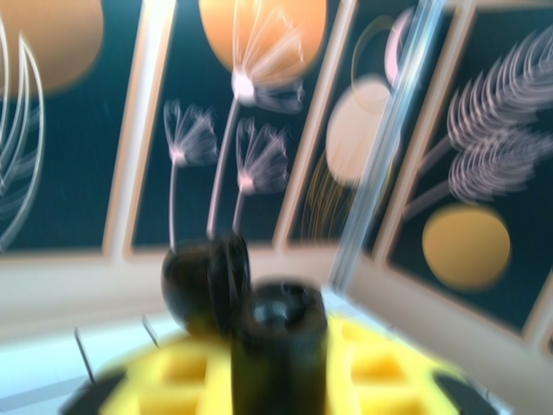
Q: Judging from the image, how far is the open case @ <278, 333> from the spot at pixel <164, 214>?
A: Approximately 52cm.
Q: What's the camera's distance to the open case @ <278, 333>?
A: 7cm from the camera.
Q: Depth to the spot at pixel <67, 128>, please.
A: Maybe 43cm.
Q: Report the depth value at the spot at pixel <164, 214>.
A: 56cm from the camera.
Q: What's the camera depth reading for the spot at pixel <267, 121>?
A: I'd say 63cm.
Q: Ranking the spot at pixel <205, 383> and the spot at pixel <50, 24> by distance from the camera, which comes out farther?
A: The spot at pixel <50, 24> is farther.
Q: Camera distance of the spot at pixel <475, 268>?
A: Around 72cm.
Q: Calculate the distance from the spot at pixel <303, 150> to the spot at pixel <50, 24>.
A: approx 46cm
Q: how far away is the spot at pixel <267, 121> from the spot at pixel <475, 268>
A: approx 53cm
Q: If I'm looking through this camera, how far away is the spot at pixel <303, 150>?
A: It's about 72cm away.
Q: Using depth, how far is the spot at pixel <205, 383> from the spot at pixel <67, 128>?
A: Somewhere around 47cm.
